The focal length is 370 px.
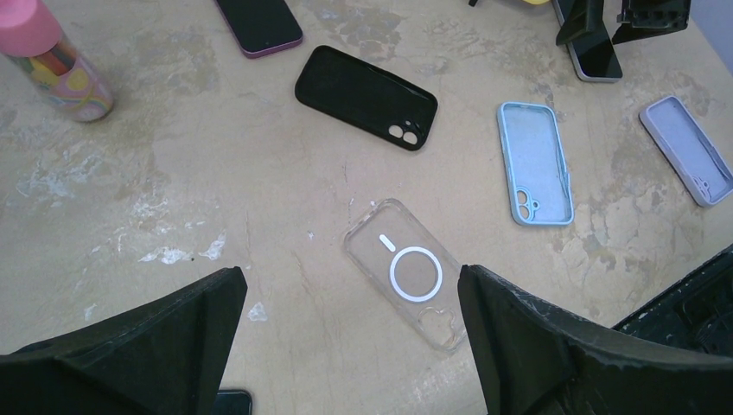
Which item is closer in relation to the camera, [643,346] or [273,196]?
[643,346]

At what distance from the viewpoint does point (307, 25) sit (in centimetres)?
42.3

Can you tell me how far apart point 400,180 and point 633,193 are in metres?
0.305

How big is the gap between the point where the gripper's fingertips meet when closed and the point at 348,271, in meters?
0.211

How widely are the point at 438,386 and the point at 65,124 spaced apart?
420mm

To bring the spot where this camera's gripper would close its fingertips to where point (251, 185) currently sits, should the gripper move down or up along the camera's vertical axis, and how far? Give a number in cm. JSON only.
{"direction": "up", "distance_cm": 5.0}

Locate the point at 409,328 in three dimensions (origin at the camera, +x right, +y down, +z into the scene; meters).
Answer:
(0.035, 0.112, 0.354)

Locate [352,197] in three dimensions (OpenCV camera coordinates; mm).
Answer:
(-20, -14, 378)

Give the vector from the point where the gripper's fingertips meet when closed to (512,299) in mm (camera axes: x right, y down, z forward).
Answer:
(47, 0, -45)

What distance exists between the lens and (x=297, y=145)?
0.380 m

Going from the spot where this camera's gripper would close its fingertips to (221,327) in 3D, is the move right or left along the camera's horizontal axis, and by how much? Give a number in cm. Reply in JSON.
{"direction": "left", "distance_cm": 4.4}

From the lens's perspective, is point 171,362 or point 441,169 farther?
point 441,169

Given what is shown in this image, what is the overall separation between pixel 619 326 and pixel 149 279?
47.8 centimetres

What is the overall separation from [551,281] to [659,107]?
319 mm

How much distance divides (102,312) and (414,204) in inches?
11.61

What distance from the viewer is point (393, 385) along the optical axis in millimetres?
337

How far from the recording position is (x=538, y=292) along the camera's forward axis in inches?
15.55

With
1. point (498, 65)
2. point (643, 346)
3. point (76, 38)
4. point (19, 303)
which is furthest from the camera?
point (498, 65)

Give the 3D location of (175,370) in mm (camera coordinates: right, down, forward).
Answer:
(-52, 42, 97)

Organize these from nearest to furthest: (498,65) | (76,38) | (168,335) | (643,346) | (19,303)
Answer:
1. (643,346)
2. (168,335)
3. (19,303)
4. (76,38)
5. (498,65)

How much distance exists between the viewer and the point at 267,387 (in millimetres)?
314

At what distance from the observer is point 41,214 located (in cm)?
31.2

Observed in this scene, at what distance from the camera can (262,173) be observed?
0.364 metres

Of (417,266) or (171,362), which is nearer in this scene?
(171,362)

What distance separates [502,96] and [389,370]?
34.3cm

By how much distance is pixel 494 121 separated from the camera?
443mm

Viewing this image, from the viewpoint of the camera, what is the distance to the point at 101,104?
12.91 inches
